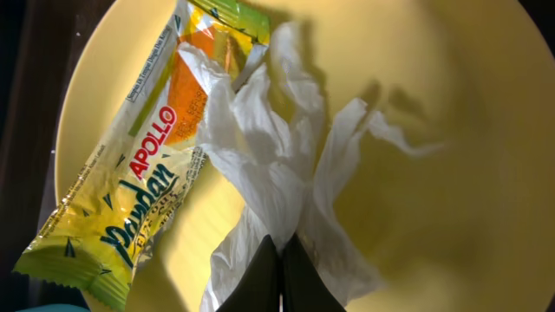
As far as I can tell, the surface at (x=33, y=236) is 15.4 cm from the camera.
The distance from the camera to the surface at (x=317, y=73) is 11.3 cm.
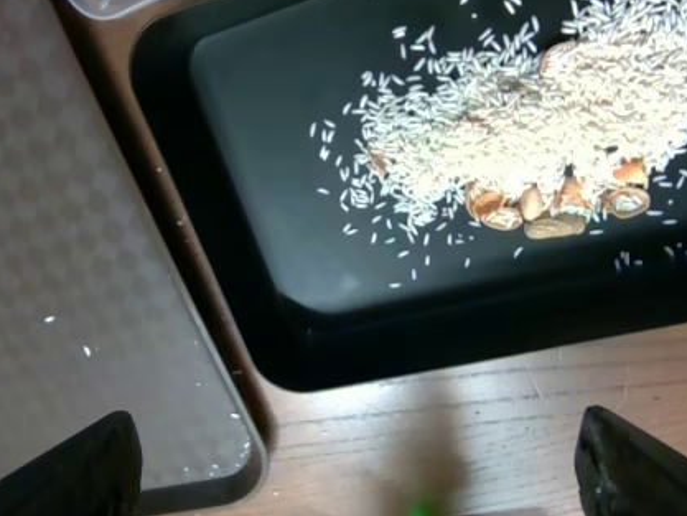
As far as I can tell, the surface at (x=313, y=236) is 28.4 cm from the camera.
The distance from the camera to the surface at (x=132, y=261) is 30.4 cm.
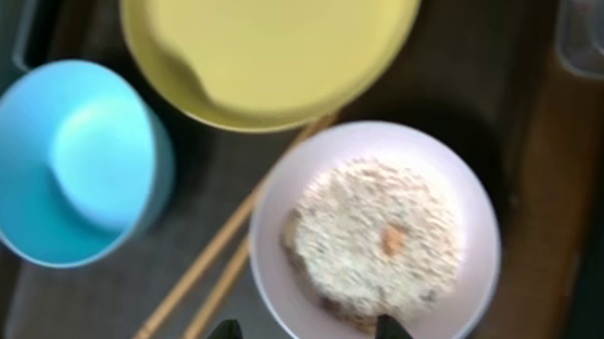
As far as I can tell, the surface at (x=204, y=269) is 32.2 cm from the camera.
The distance from the camera to the surface at (x=324, y=35) is 31.4 cm.
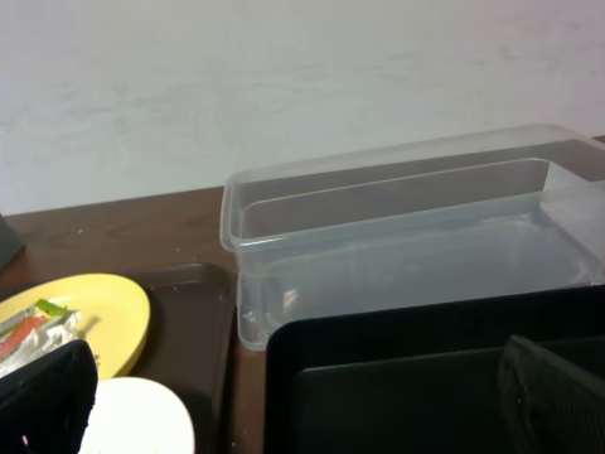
As far as I can tell, the surface at (x=461, y=201) is 42.1 cm from the camera.
The distance from the camera to the surface at (x=100, y=19) is 50.1 cm.
